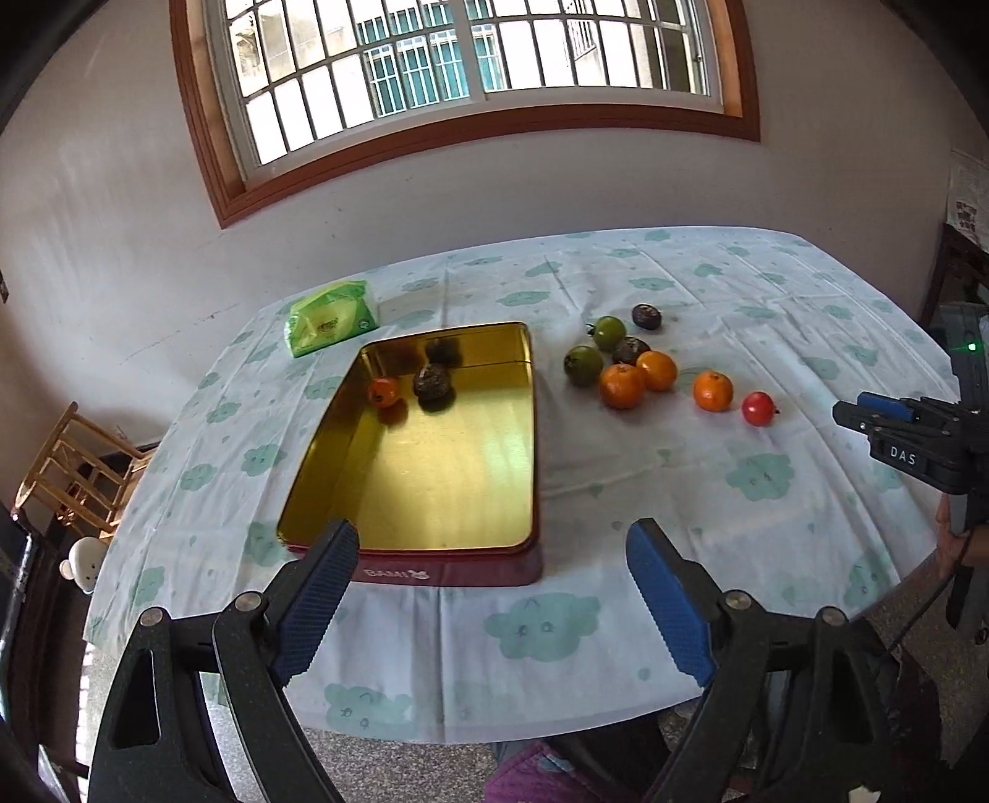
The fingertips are 11.7 cm off the table.
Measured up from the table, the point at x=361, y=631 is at 0.0 cm.
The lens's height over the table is 23.1 cm.
